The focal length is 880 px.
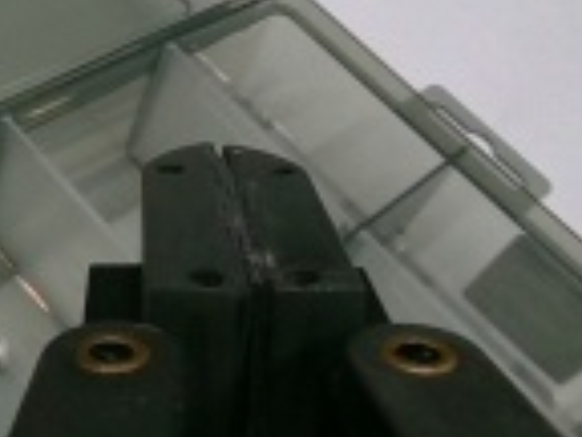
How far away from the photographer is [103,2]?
0.255 metres

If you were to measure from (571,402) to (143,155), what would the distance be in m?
0.126

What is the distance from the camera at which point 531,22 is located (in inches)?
13.94

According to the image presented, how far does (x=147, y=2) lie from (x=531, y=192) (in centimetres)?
12.1

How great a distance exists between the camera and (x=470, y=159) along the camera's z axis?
232 millimetres

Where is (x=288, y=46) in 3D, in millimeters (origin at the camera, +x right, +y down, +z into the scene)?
(-1, -47, 243)

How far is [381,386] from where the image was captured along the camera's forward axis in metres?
0.072

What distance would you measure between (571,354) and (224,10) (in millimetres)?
125

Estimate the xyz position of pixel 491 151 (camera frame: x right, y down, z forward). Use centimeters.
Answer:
(5.1, -1.7, 24.0)

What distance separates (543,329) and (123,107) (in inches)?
4.74

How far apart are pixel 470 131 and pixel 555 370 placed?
65 mm

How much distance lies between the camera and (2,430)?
17.9 centimetres

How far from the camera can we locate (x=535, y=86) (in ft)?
1.079

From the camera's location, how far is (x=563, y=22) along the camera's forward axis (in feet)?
1.191

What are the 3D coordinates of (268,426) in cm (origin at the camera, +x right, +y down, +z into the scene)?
(-0.2, 1.9, 8.0)

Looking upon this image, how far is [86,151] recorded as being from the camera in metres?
0.226

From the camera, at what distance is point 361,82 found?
0.235 metres
